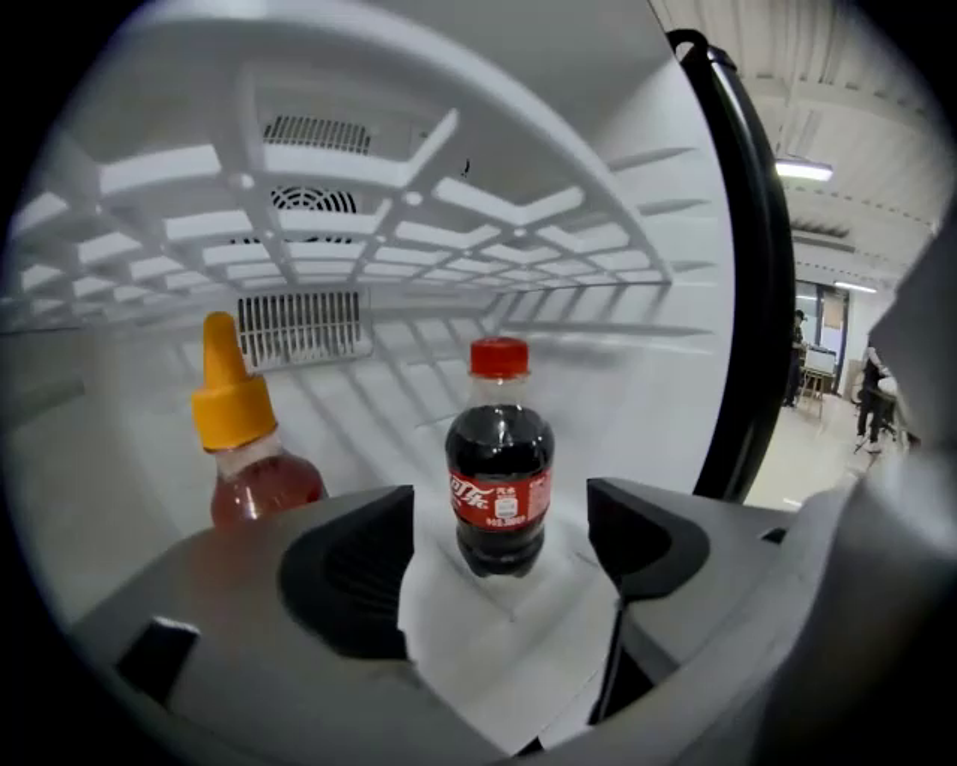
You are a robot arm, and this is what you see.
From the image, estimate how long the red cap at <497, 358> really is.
About 2.7cm.
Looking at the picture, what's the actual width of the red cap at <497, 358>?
About 1.9cm.
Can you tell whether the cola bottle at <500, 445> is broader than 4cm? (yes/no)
Yes.
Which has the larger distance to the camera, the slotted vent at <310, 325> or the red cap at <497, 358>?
The slotted vent.
